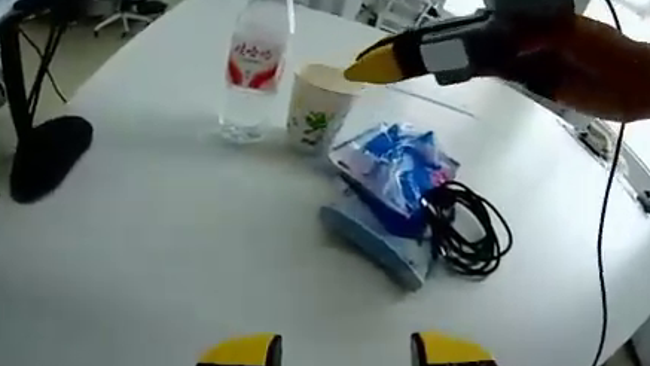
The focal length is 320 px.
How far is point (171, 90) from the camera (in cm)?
32.5
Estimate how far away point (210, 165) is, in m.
0.263
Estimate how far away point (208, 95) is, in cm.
34.2
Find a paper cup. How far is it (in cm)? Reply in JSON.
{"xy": [323, 95], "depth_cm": 27.4}
